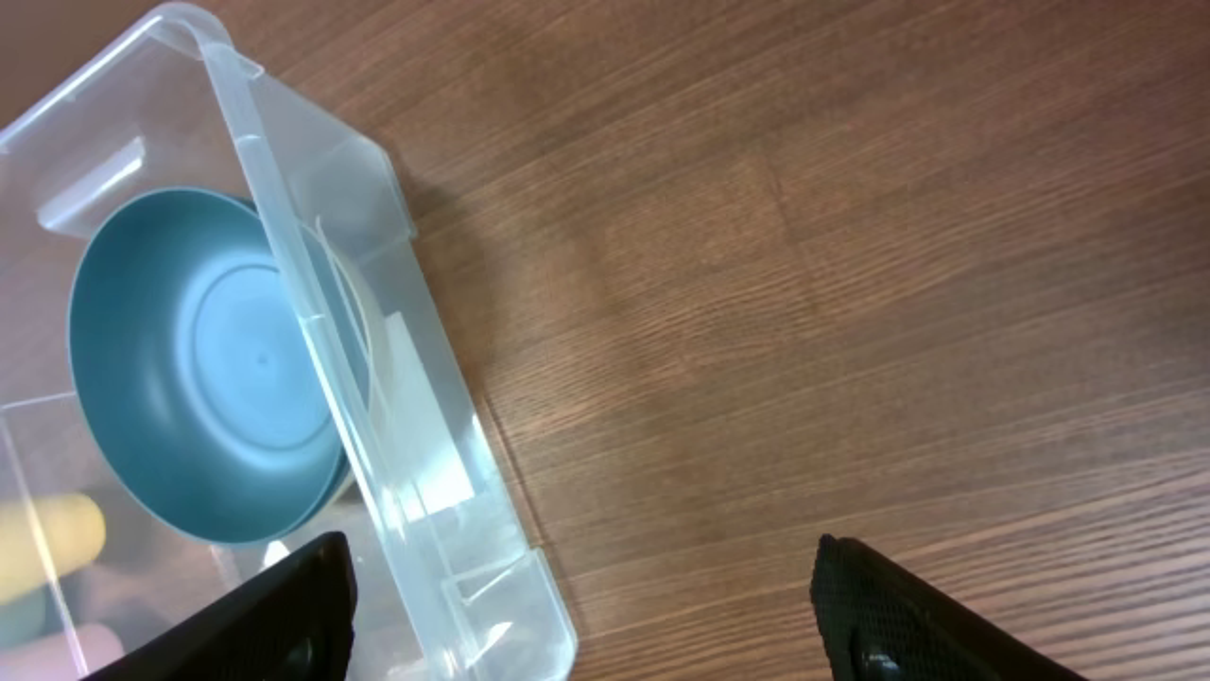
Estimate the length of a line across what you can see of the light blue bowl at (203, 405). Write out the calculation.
Physical size ≈ 19.9 cm
Opposite edges: (132, 201), (252, 542)
Size in pixels = √((252 - 132)² + (542 - 201)²) = 361 px
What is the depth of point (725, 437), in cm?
33.0
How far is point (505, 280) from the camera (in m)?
0.363
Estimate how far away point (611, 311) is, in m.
0.345
